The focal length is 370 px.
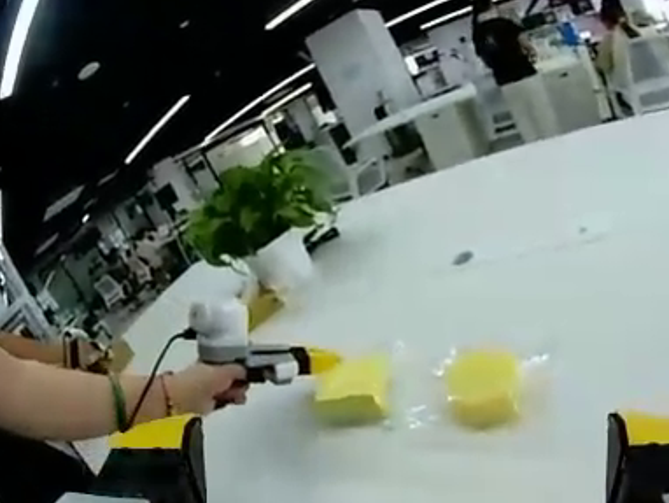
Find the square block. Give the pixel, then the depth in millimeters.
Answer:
(351, 391), 410 millimeters

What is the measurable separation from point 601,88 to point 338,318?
3.316m

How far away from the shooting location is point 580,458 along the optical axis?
222 millimetres

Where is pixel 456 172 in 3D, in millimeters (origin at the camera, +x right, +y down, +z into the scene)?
(365, -243, 1064)

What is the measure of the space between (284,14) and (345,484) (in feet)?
15.307

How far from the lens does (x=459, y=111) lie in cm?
292.0

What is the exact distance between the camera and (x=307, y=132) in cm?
560.4

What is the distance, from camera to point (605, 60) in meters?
1.846

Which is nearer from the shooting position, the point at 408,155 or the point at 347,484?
the point at 347,484

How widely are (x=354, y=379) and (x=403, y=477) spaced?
0.140 meters

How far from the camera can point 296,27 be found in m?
4.954

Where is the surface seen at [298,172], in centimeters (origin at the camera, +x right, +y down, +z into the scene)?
(-8.8, -18.6, 86.5)

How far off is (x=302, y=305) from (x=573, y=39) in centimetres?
538.4

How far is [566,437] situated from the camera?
0.814 feet

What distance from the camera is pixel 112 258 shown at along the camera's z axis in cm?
529.0

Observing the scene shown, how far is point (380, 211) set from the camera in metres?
1.088

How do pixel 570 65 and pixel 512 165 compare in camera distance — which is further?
pixel 570 65
